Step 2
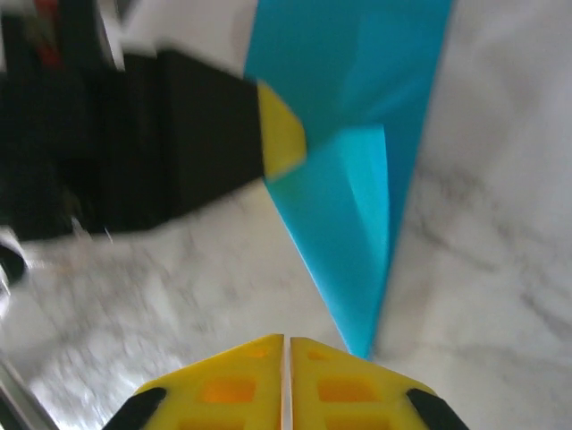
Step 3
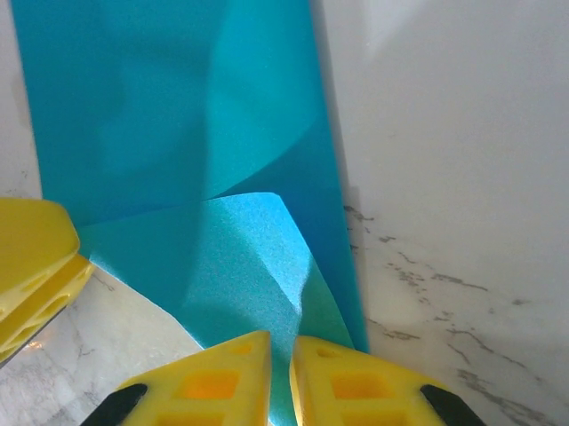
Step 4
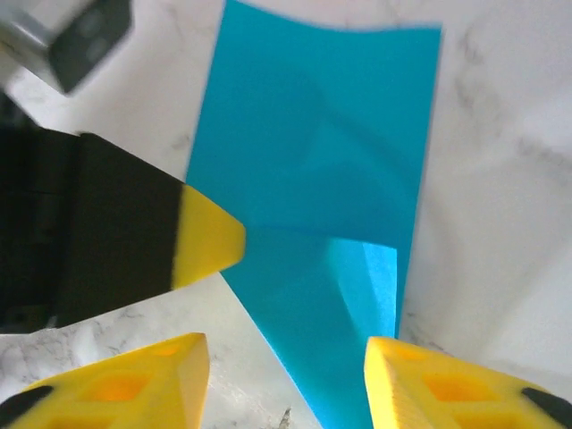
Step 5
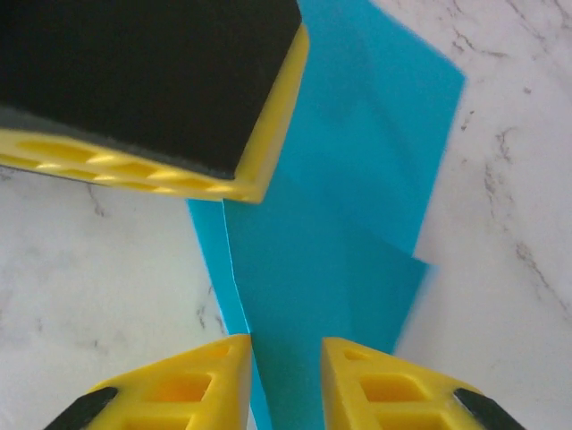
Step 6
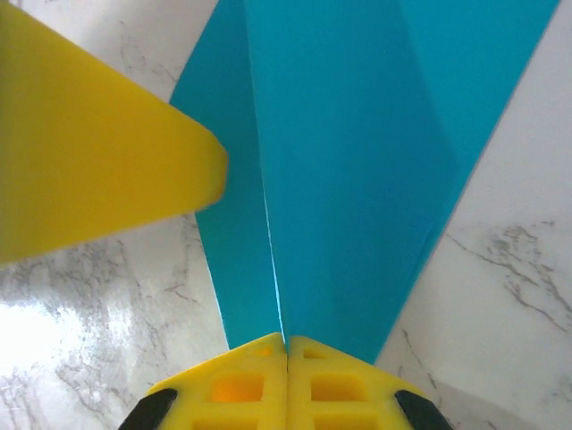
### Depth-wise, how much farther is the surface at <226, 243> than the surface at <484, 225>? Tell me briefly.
Something like 3.9 cm.

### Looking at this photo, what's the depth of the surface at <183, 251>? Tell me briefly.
Somewhere near 14.0 cm.

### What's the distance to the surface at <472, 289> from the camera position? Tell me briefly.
Approximately 8.9 cm.

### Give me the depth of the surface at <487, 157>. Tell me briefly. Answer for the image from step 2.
Roughly 12.3 cm from the viewpoint.

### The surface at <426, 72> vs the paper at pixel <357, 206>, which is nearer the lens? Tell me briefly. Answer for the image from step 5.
The paper at pixel <357, 206> is nearer.

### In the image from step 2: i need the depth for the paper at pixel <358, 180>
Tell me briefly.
Roughly 14.8 cm from the viewpoint.

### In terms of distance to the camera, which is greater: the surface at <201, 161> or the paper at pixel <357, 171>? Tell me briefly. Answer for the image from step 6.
The paper at pixel <357, 171>, I'd say.

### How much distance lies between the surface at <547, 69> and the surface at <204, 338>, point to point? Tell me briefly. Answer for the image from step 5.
About 20.4 cm.

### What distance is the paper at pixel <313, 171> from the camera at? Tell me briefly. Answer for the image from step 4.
About 16.6 cm from the camera.

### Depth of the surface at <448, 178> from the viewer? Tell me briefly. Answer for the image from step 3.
The surface at <448, 178> sits about 6.7 cm away.

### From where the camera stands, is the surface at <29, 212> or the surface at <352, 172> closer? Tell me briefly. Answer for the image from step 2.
Looks like the surface at <29, 212>.

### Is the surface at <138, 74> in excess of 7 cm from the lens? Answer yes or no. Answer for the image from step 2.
Yes.

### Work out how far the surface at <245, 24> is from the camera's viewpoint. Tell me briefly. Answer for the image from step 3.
Around 8.3 cm.

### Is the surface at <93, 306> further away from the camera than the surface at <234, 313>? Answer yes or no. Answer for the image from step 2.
Yes.

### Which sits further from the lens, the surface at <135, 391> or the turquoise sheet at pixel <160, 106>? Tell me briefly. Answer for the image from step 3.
The turquoise sheet at pixel <160, 106> is the farther one.

